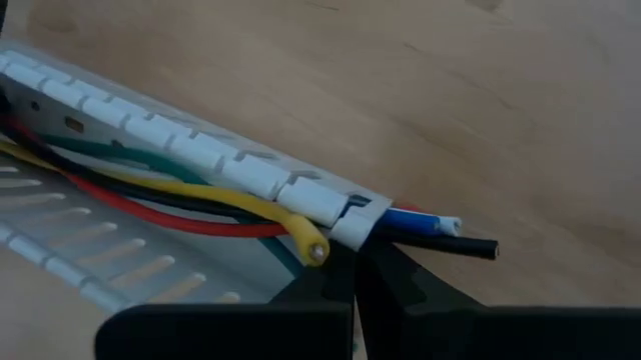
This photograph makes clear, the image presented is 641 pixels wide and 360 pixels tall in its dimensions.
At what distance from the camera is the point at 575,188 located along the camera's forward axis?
9.2cm

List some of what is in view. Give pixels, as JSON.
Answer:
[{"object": "cables", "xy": [201, 201]}]

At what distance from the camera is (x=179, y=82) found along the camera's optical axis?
0.135 meters

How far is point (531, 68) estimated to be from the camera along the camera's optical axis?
94 mm

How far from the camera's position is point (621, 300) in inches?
3.53

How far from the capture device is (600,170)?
3.53 inches

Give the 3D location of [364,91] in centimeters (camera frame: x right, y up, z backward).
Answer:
(1.4, 3.1, -11.1)

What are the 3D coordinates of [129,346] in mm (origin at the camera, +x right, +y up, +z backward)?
(-21, -18, -36)

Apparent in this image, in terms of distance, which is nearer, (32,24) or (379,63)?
(379,63)

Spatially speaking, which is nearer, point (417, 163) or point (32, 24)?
point (417, 163)

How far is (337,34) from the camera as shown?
11.3cm

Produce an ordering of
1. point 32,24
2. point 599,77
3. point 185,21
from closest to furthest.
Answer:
point 599,77 → point 185,21 → point 32,24

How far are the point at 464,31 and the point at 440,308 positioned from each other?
0.276 feet

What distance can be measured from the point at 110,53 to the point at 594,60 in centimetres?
18.4

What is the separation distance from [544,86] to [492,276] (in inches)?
2.31

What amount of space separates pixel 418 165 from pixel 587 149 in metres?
0.046

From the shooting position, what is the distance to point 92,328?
15.9cm

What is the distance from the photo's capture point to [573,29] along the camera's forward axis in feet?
0.296
